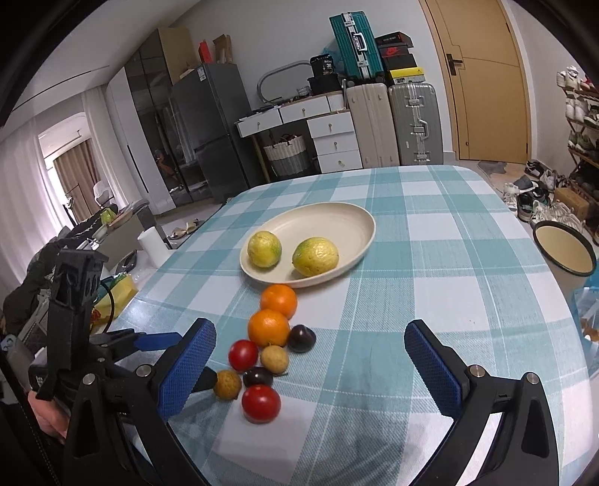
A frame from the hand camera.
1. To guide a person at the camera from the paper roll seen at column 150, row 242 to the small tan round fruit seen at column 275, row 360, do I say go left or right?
Right
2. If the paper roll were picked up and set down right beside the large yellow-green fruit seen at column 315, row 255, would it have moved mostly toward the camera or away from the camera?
Toward the camera
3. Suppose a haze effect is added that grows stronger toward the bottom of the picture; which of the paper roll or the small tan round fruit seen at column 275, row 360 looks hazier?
The small tan round fruit
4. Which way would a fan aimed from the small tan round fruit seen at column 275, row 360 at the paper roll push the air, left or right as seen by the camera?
Left
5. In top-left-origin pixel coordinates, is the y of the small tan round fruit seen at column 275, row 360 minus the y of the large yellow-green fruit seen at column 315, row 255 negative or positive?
Positive
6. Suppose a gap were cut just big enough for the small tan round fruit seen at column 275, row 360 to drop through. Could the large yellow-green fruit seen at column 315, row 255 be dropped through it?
No
